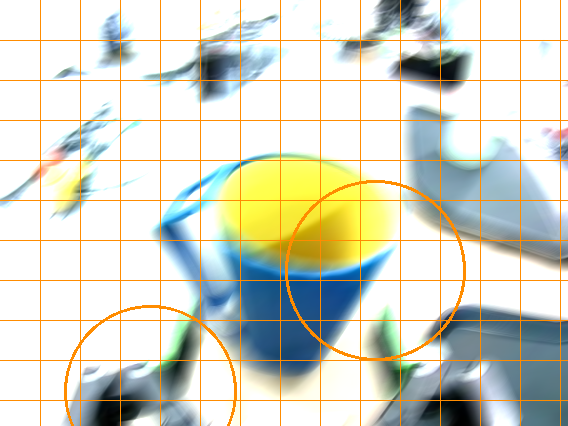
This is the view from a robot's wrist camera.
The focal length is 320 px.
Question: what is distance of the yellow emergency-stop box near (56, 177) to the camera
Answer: about 427 millimetres

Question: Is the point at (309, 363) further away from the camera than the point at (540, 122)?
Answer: no

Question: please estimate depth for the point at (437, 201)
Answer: about 326 millimetres

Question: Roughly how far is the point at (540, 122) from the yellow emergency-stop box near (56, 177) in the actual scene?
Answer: about 4504 millimetres

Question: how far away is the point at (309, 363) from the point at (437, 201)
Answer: about 239 millimetres

